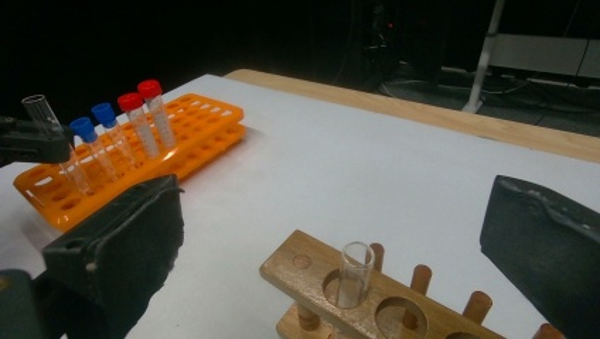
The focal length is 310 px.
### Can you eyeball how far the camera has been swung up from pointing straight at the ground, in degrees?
Approximately 52°

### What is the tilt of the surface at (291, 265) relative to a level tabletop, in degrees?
Approximately 0°

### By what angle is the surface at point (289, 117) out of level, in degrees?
Approximately 0°

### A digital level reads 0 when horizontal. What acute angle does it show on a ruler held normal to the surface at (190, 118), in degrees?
Approximately 88°

